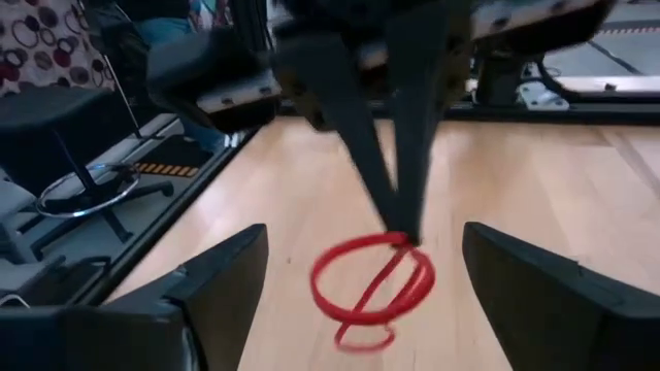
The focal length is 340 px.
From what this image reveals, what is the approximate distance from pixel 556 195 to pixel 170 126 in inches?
106.34

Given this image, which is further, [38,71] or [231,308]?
[38,71]

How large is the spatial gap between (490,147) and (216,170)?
350 mm

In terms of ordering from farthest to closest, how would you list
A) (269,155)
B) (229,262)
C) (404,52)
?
(269,155)
(404,52)
(229,262)

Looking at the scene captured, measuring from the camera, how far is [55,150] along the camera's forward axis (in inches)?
60.85

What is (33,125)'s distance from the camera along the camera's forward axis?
1397mm

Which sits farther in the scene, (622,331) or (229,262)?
(229,262)

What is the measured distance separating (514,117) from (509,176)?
5.60 inches

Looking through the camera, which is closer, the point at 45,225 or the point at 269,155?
the point at 269,155

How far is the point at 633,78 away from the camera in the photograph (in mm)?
526

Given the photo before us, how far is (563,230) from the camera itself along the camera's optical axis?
11.68 inches

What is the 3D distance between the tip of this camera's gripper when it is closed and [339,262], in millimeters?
186

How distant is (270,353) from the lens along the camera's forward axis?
0.748 feet

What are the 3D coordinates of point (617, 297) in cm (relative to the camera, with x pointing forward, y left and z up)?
(6.0, -5.2, -2.0)

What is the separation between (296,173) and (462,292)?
0.765 feet

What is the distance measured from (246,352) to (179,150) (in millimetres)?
2221

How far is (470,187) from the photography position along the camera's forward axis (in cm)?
35.9

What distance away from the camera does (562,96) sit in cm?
46.8

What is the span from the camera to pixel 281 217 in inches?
13.60

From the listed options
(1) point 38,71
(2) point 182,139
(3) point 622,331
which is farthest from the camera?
(2) point 182,139

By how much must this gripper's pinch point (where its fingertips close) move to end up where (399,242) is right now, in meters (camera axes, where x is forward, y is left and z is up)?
(0.006, -0.013, -0.001)

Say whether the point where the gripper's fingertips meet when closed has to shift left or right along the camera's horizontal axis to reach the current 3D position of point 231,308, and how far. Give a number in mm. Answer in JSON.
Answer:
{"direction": "left", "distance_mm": 34}

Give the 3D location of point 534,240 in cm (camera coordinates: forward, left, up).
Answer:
(29.0, -17.7, -4.7)

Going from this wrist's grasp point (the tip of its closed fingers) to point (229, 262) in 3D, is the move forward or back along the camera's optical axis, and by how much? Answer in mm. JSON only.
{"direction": "back", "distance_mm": 31}

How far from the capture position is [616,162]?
37.2cm

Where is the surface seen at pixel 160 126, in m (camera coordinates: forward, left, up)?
(2.604, 1.321, 0.470)

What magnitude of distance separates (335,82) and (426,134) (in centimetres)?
3.7
